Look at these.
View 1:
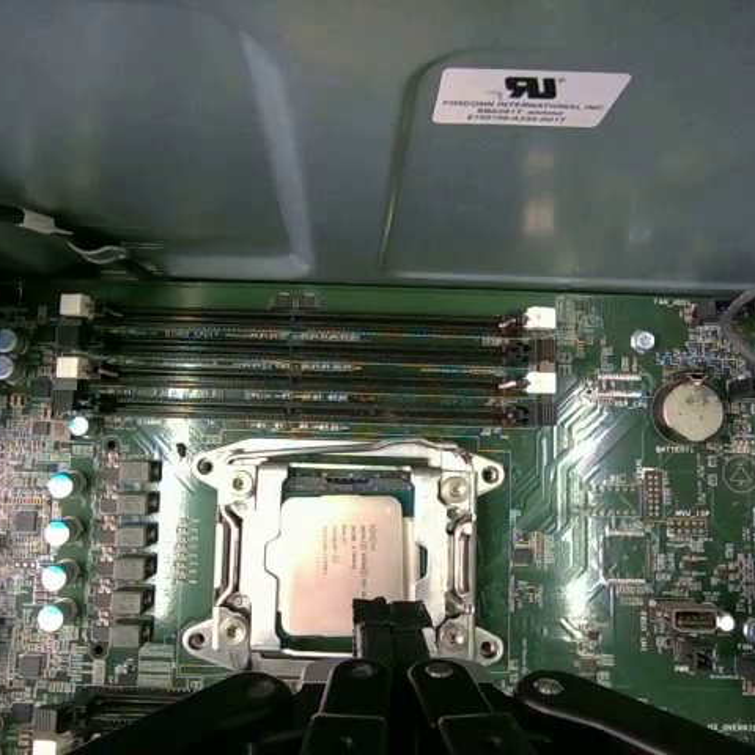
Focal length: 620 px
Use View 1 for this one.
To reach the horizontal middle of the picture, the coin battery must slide left.
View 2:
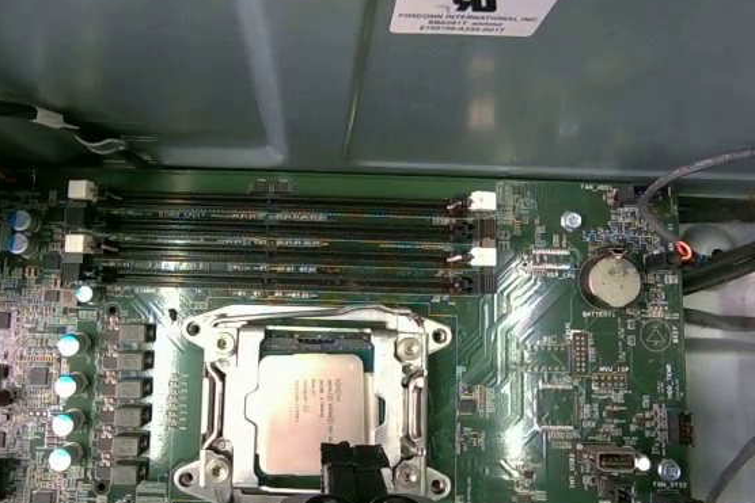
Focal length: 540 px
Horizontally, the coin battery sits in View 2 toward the right.
